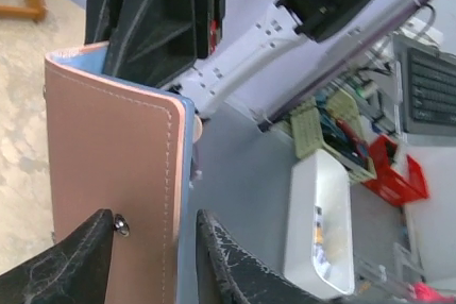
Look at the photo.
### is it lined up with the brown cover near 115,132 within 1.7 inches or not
Yes.

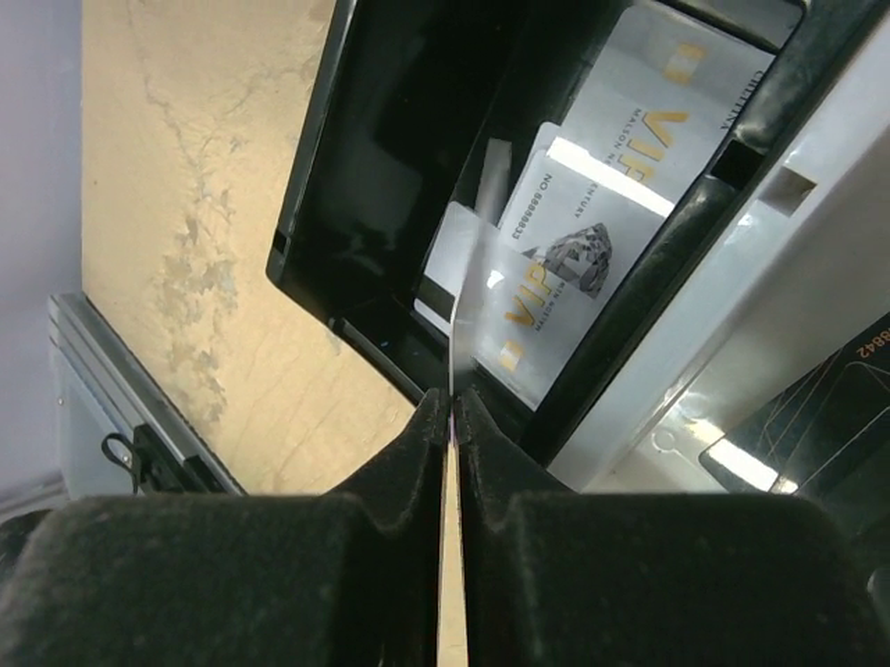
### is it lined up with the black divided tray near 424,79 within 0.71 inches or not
No.

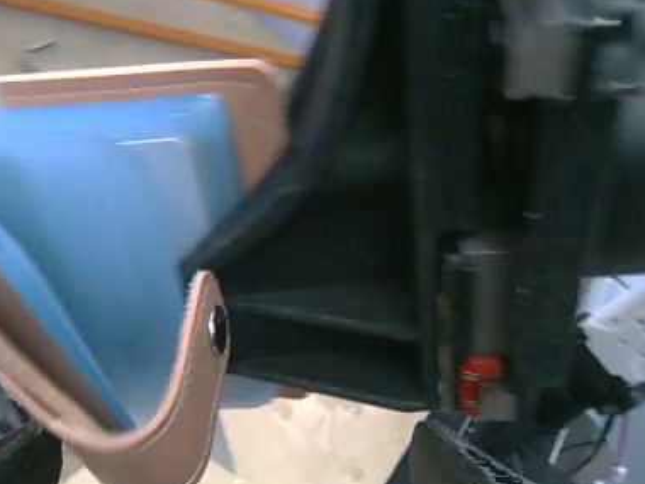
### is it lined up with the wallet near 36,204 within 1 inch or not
No.

